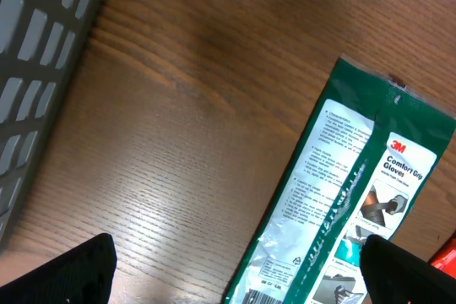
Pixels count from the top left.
how far do the fingers have to go forward to get to the teal pack at (373, 142)
Measure in cm. Format: JSON
Answer:
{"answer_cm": 16.3}
How far is the teal pack at (373, 142) laterally from where the fingertips are in cm? Format: JSON Use signs: + is left.
Answer:
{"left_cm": -12.9}
